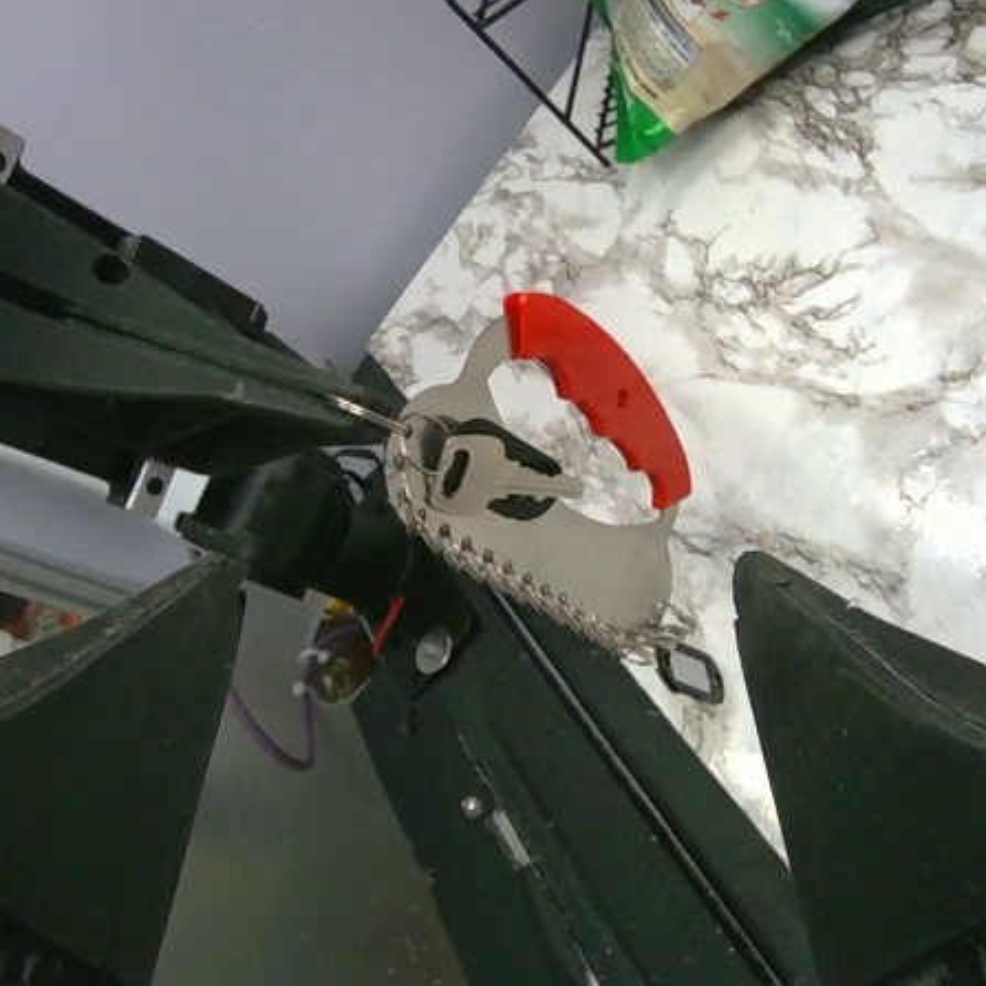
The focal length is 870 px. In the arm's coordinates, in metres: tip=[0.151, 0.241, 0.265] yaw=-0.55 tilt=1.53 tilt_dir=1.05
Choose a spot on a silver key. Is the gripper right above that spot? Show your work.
Silver key: pixel (479, 466)
Going straight down, the gripper lands at: (979, 840)
Gap right in the picture ≈ -0.041 m
Gap up in the picture ≈ 0.067 m
Picture right, in the arm's axes = (cos(yaw), sin(yaw)) = (cos(-0.55), sin(-0.55)) = (0.853, -0.523)
Picture up, in the arm's axes = (-sin(yaw), cos(yaw)) = (0.523, 0.853)
Move = gap right * picture right + gap up * picture up = -0.041 * (0.853, -0.523) + 0.067 * (0.523, 0.853) = (0.000, 0.079) m
New position = tip + move = (0.151, 0.241) + (0.000, 0.079) = (0.151, 0.320) m
Distance to move = sqrt(0.000^2 + 0.079^2) = 0.079 m
Lined up (within 0.02 m)? 0.079 >= 0.02, so no
